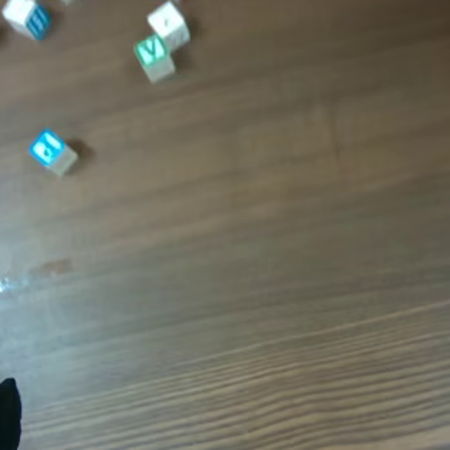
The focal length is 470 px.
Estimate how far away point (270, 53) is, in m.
0.490
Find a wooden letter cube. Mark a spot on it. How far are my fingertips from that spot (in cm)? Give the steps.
Where the fingertips would meet: pixel (242, 410), depth ≈ 9.5 cm
Wooden letter cube: pixel (52, 152), depth ≈ 46.3 cm
Forward = object depth − fingertip depth = 46.3 − 9.5 = 36.8 cm
Right of the fingertips ≈ -19.1 cm
Down from the fingertips ≈ -12.2 cm
Distance = √(forward² + right² + down²) = √(36.8² + (-19.1)² + (-12.2)²) = 43.2 cm
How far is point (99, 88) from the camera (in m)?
0.503
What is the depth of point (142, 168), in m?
0.481
